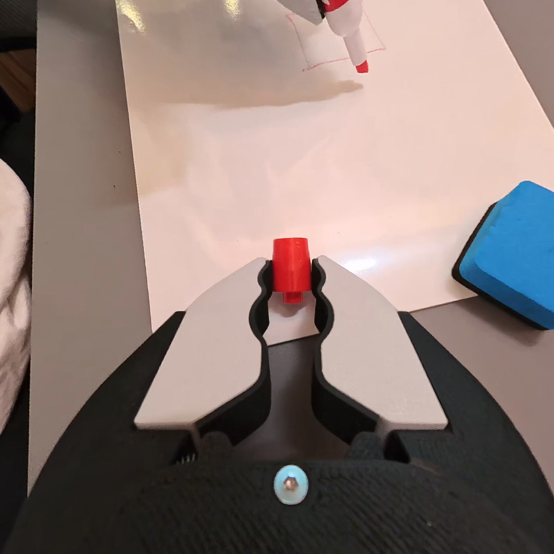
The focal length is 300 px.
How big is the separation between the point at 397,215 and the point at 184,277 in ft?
0.376

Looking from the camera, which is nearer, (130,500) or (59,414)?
(130,500)

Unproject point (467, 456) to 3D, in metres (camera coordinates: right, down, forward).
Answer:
(0.037, 0.035, 0.055)

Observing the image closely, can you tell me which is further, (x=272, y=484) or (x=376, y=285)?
(x=376, y=285)

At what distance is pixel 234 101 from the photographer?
178mm

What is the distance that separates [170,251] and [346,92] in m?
0.137

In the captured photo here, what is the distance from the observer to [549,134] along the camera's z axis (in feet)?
0.512

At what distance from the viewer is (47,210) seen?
170mm

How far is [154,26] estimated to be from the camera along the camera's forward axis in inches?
7.80

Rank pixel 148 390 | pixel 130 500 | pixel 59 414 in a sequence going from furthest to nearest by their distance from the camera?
pixel 59 414 → pixel 148 390 → pixel 130 500

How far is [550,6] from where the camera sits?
0.180m

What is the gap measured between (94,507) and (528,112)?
0.243 meters

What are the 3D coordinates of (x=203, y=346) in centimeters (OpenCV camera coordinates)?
(-2.0, 1.9, 8.3)

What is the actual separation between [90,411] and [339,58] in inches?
8.44

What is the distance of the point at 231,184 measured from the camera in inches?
6.45

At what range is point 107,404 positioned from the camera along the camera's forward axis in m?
0.069

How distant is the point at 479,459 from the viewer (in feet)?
0.180

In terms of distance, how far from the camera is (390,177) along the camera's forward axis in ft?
0.516

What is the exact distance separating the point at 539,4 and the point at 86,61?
0.954ft

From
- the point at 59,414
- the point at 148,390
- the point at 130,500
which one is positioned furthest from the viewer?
the point at 59,414

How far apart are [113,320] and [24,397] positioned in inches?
5.44

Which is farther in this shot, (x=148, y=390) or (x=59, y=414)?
(x=59, y=414)

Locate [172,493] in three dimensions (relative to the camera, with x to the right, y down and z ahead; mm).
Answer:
(-17, 36, 49)
